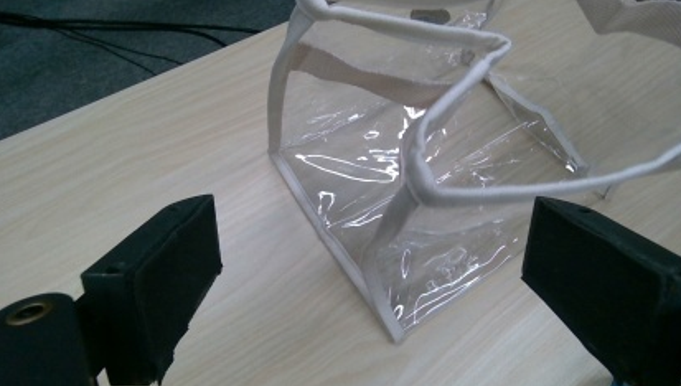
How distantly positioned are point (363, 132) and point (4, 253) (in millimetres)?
329

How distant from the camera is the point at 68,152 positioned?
1.111ft

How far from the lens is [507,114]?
0.373 metres

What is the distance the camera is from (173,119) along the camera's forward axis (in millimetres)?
359

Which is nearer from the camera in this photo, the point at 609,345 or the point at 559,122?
the point at 609,345

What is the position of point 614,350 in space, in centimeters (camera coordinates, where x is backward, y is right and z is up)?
(-6.8, 5.2, -3.0)

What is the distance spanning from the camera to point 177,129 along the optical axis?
0.354 m

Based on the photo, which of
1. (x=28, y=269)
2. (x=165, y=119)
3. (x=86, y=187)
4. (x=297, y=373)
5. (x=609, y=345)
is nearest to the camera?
(x=609, y=345)

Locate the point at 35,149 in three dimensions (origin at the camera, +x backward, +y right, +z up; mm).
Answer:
(-339, -291, 42)

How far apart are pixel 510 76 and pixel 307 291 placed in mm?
318

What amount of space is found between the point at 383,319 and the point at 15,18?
5.502 ft

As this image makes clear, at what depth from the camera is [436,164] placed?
34.5 centimetres

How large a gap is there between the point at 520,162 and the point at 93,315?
1.198 feet

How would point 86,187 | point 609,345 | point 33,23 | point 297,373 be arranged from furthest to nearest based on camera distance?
point 33,23 → point 86,187 → point 297,373 → point 609,345

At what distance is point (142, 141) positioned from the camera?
0.347 meters

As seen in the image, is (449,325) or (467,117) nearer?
(449,325)

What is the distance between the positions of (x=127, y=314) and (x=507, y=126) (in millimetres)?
381

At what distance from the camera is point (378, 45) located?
1.348ft

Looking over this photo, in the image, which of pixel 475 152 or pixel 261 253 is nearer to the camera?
pixel 261 253

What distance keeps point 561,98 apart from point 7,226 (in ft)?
1.798

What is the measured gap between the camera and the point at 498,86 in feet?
1.277

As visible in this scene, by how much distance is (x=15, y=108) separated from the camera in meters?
1.093

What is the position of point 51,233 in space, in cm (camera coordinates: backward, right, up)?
(-30.4, -24.8, -3.5)
